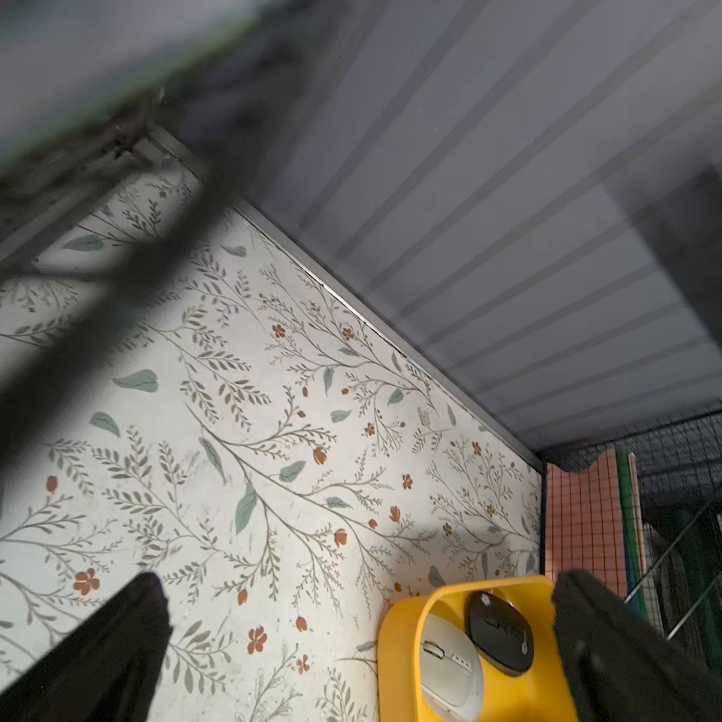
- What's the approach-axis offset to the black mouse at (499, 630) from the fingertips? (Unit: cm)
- About 19.6 cm.
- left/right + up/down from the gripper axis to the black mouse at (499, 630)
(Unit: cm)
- The alignment correction needed for the black mouse at (499, 630) in the gripper's own frame is 15.1 cm to the right and 33.9 cm down.
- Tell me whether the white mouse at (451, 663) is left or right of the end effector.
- Pretty sure it's right.
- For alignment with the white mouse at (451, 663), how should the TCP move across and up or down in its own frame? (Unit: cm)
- The gripper should go 8.4 cm to the right and 29.6 cm down.
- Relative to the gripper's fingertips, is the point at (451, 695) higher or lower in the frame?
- The point at (451, 695) is lower in the frame.
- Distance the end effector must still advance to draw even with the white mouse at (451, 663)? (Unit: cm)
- Still 14.3 cm.
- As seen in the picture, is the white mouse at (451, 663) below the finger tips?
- Yes.
